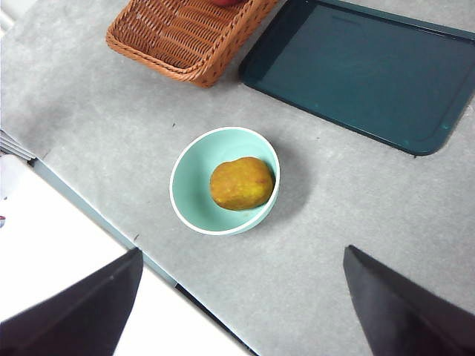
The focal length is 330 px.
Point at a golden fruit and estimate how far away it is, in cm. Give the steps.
Location: (242, 183)
Edges: (235, 159), (248, 208)
Size in the image = √((248 - 235)² + (208 - 159)²) = 51 px
True size ≈ 5.4 cm
Depth = focal length × true size / size in the image = 330 × 5.4 / 51 = 34.9 cm
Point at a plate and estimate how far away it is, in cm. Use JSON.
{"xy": [355, 70], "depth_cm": 40.7}
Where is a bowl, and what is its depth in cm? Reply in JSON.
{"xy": [192, 182], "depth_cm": 38.2}
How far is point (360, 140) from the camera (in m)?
0.38
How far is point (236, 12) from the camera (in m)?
0.49
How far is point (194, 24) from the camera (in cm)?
51.1
